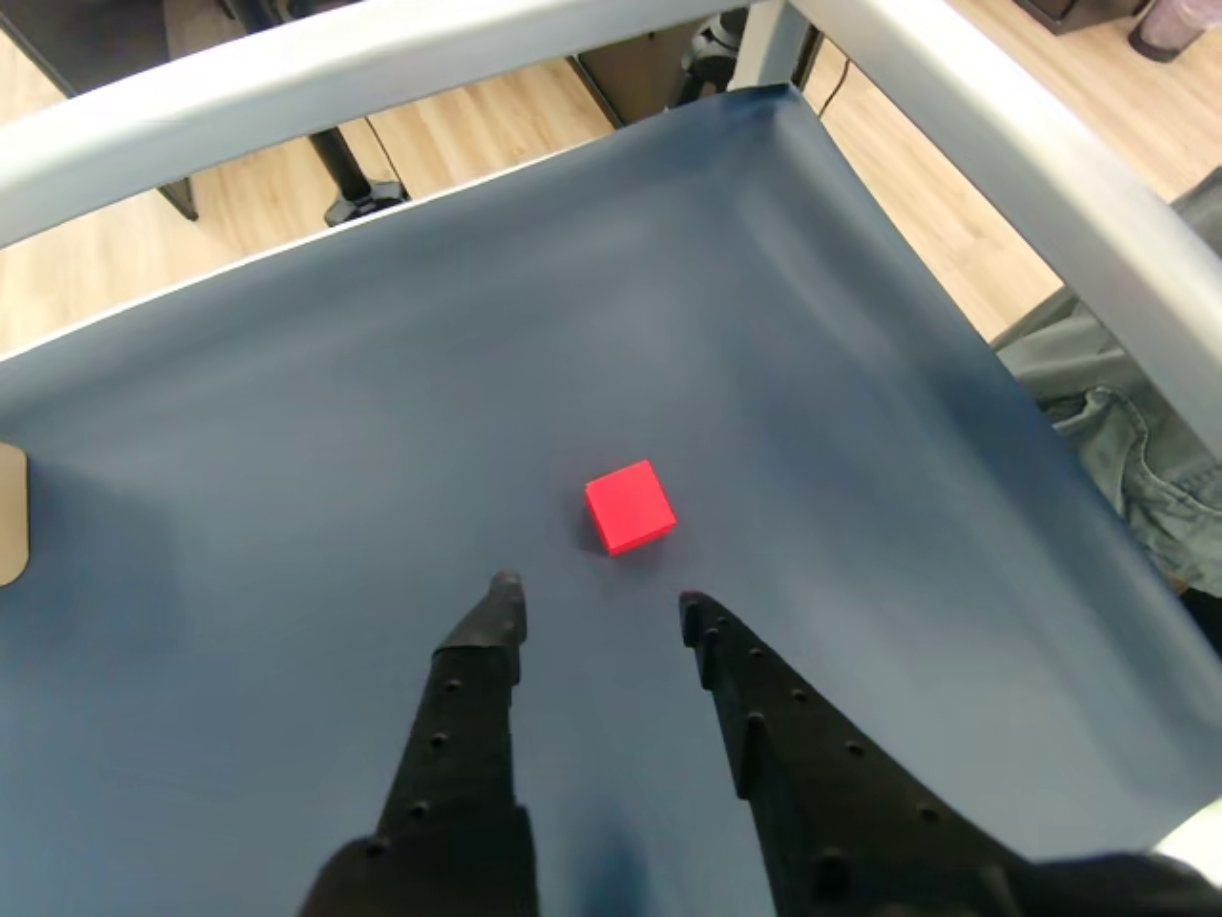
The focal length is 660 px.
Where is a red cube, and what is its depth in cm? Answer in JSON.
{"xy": [627, 507], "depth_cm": 20.1}
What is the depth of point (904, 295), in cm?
25.1
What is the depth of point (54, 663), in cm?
20.3
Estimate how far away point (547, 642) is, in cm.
20.3
